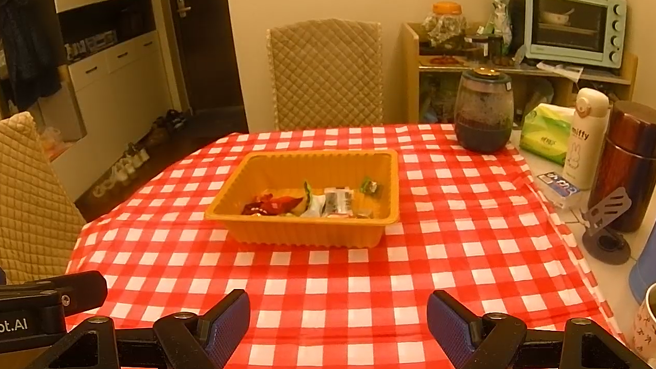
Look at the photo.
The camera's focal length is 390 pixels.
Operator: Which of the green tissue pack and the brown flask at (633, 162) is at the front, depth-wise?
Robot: the brown flask
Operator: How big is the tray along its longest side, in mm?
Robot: 279 mm
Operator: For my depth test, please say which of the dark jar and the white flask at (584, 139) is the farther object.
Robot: the dark jar
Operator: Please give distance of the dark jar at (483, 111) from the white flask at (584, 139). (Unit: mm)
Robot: 215 mm
